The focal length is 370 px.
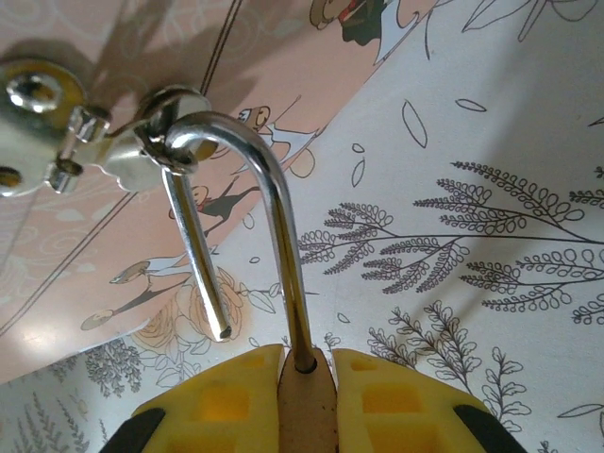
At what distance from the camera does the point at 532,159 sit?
0.083m

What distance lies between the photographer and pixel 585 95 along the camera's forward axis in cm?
7.7

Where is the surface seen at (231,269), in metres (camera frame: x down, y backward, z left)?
(0.016, -0.133, 0.026)

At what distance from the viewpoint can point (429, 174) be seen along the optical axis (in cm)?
9.5

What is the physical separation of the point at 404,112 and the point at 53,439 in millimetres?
269

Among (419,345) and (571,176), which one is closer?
(571,176)

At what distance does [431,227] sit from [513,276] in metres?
0.022

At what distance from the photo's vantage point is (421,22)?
0.300 feet

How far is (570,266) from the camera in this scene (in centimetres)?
8.1

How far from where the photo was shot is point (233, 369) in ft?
0.256

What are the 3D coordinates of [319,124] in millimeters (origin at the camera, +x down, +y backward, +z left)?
(-29, -104, -4)

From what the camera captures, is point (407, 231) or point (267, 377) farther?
point (407, 231)

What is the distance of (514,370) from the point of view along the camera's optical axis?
0.292 feet

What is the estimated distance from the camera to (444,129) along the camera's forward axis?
9.2 centimetres

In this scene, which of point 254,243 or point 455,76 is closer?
point 455,76

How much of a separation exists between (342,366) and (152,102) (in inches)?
2.48

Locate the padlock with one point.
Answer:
(286,250)

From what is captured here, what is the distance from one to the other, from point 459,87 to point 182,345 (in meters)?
0.136
